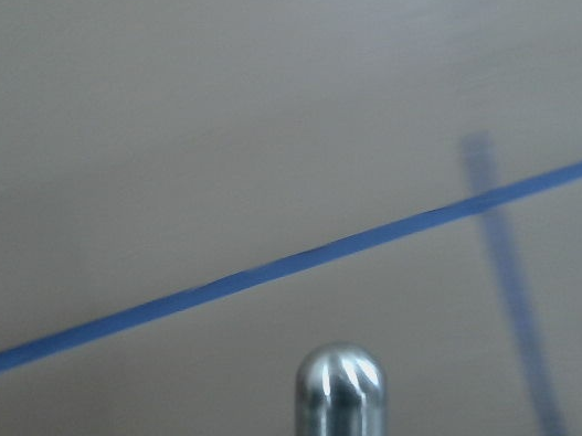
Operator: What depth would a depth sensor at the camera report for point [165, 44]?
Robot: approx. 288 mm
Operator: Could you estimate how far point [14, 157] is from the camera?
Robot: approx. 273 mm
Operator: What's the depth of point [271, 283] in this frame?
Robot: approx. 279 mm
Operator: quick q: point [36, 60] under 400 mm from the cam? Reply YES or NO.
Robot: YES
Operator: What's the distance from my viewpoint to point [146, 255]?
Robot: approx. 274 mm
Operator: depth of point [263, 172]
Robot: approx. 286 mm
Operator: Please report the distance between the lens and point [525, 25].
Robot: approx. 312 mm
